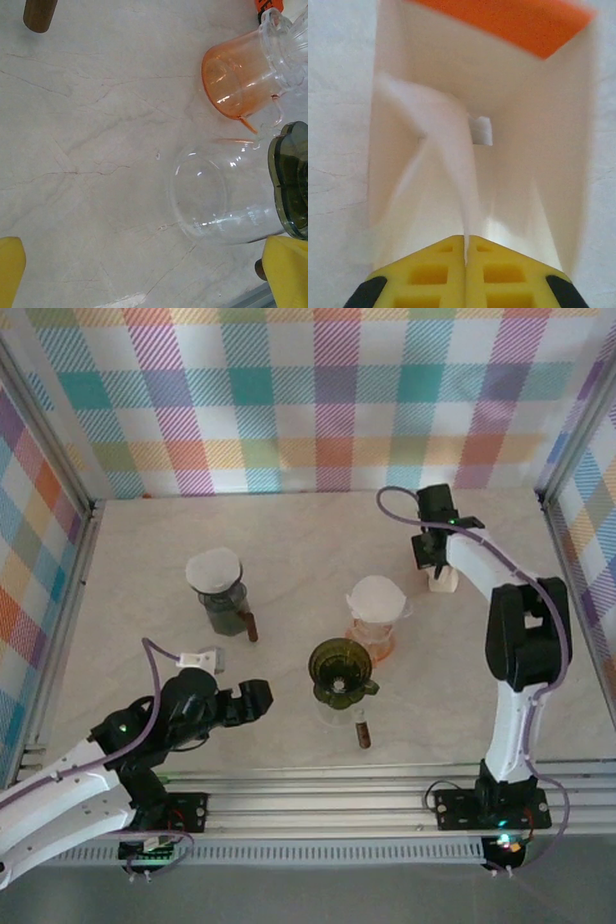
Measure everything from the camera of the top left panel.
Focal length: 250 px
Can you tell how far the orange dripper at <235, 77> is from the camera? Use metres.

around 0.297 metres

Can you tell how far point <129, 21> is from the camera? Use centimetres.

around 27.6 centimetres

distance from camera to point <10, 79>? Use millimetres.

around 188 millimetres

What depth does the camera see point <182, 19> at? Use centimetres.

around 33.4 centimetres

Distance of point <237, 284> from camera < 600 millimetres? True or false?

true

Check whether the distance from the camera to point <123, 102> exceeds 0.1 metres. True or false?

true

